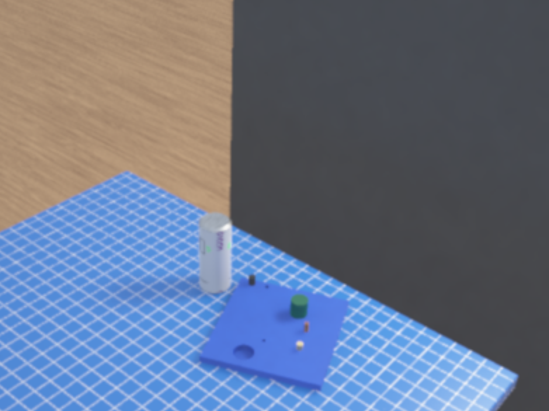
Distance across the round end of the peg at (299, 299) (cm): 2.9cm
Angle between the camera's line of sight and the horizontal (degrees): 33 degrees
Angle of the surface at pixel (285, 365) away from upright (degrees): 90 degrees
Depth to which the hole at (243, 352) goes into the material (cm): 1.2cm
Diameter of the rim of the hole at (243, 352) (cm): 3.3cm
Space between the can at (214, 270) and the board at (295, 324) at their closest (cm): 1.4cm
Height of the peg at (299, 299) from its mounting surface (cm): 2.9cm
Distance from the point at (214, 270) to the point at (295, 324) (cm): 16.2cm
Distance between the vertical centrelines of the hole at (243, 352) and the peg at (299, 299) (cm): 12.7cm
